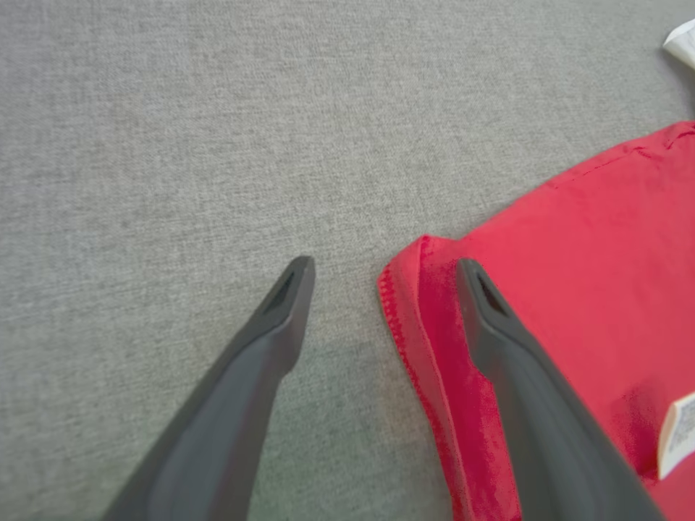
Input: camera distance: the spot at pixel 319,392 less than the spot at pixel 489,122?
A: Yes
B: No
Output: A
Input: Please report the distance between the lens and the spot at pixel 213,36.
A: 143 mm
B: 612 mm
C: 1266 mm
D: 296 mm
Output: A
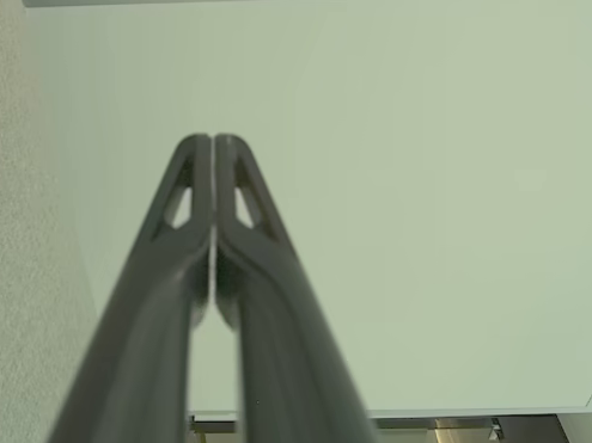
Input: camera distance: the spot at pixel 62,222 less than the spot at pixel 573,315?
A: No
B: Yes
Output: B
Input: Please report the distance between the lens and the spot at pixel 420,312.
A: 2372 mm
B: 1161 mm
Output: B
